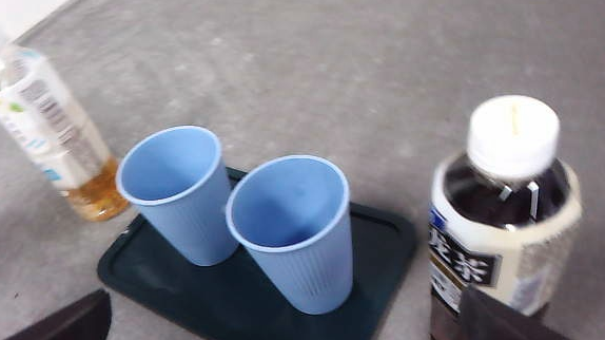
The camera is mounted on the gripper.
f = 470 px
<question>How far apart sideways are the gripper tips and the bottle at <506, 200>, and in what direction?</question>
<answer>9.1 cm to the right</answer>
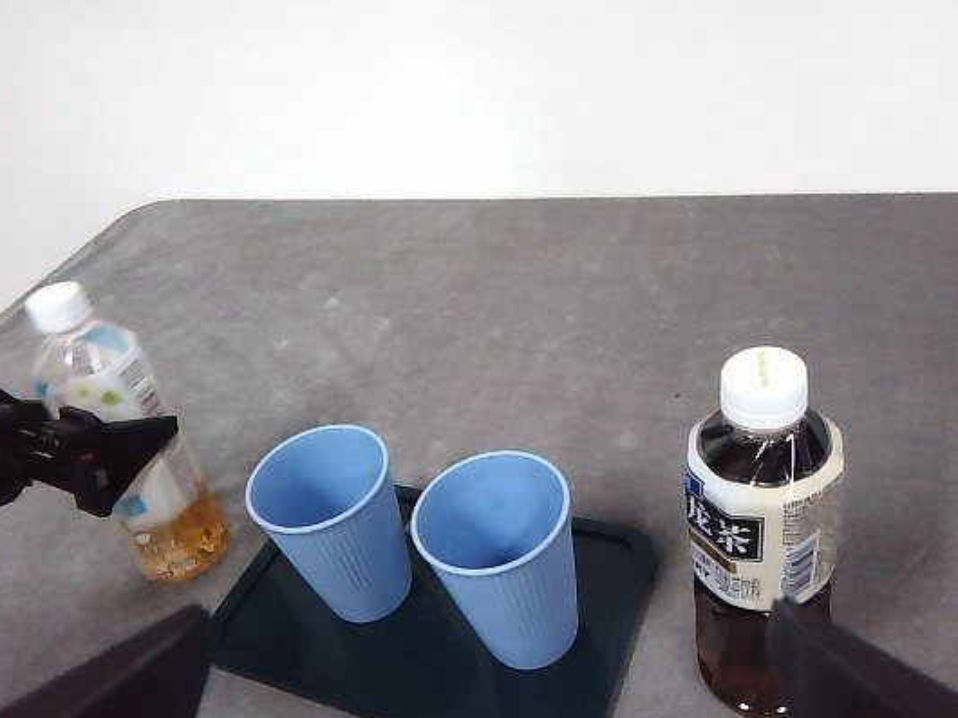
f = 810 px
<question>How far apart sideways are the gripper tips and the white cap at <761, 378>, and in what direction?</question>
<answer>9.9 cm to the right</answer>
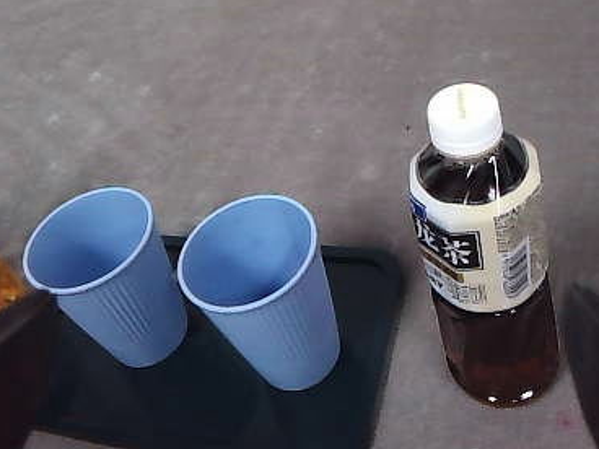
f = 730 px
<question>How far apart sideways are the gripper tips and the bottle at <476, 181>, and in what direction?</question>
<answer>7.1 cm to the right</answer>
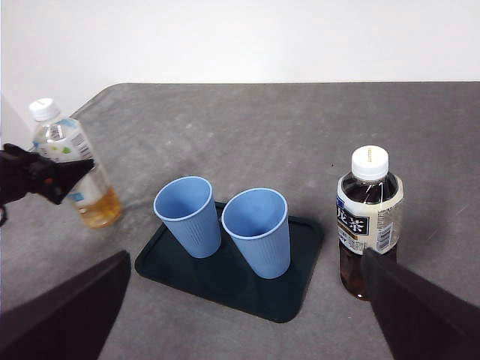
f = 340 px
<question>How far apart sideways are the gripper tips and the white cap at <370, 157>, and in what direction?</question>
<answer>11.0 cm to the right</answer>
